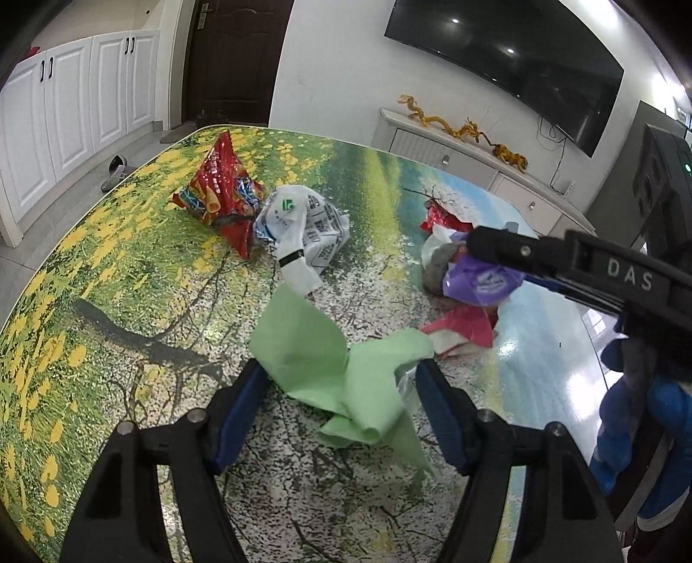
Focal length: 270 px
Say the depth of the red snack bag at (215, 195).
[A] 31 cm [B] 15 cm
[B]

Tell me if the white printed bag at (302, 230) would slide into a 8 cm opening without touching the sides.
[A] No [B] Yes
[B]

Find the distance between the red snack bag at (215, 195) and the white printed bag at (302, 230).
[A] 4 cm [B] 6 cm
[B]

